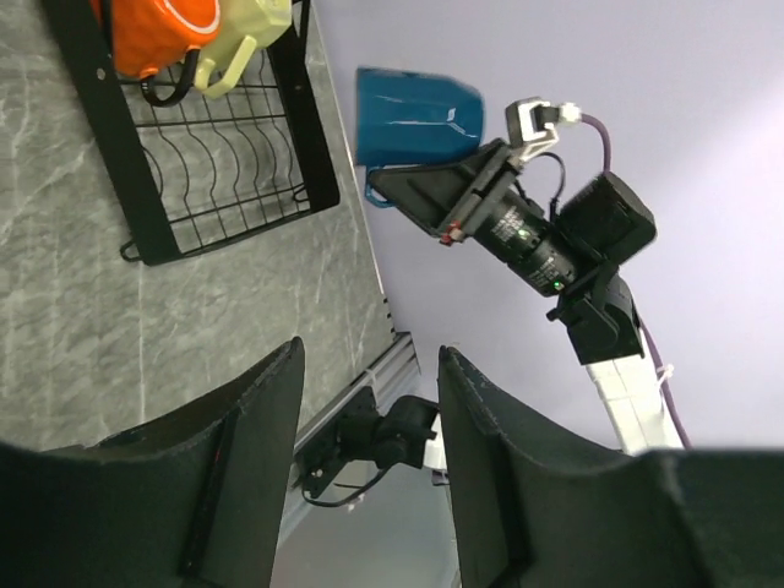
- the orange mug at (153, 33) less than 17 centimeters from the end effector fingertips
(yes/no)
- no
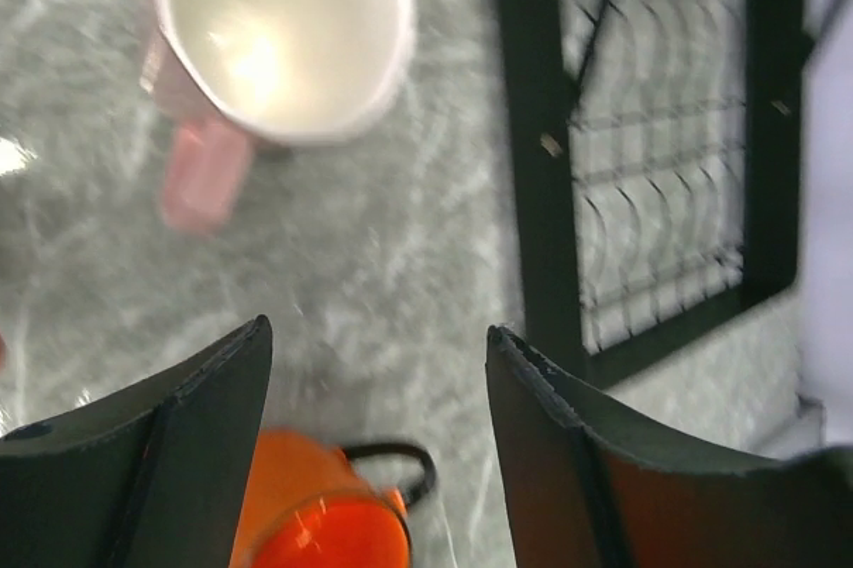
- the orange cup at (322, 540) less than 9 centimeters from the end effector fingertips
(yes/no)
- no
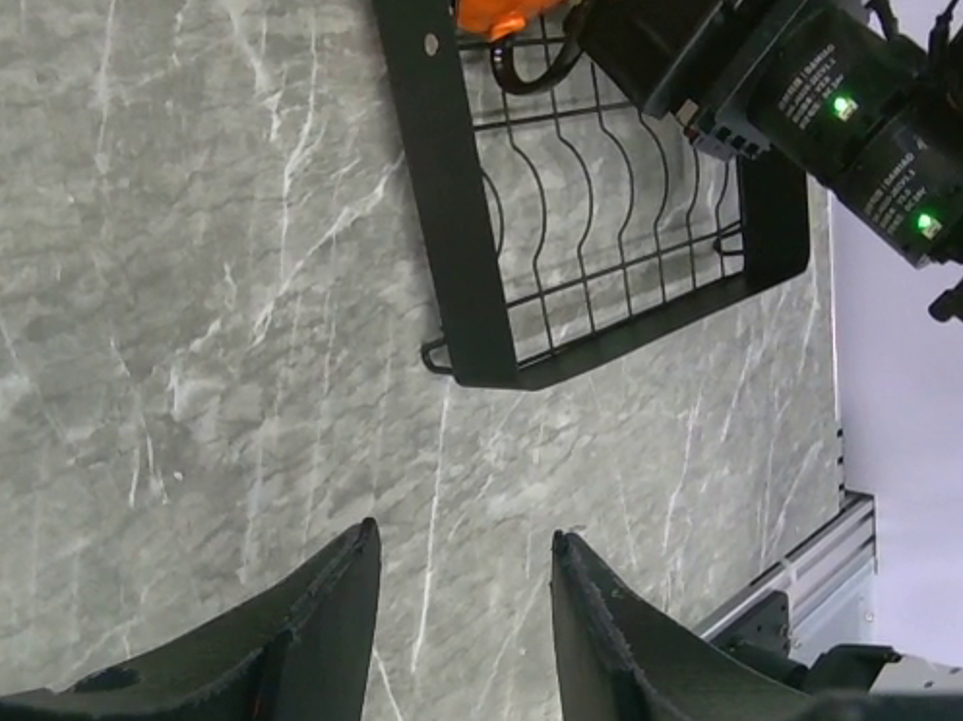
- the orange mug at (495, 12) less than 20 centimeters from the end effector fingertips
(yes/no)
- no
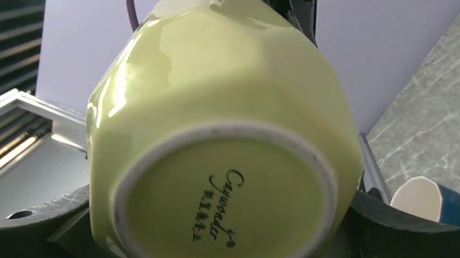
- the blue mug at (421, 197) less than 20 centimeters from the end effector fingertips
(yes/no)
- no
